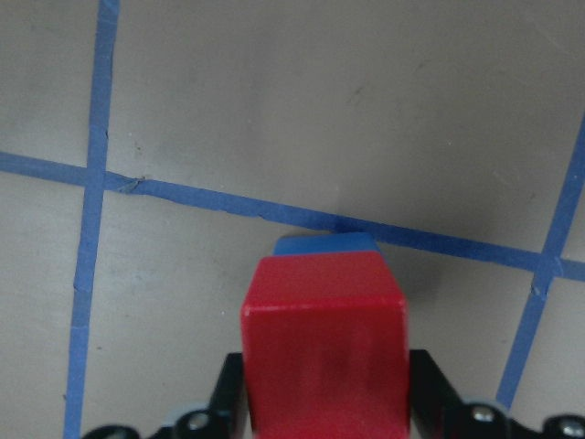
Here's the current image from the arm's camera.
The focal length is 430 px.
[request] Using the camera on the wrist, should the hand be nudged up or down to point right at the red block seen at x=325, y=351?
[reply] up
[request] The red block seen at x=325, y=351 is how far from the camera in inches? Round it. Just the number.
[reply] 5
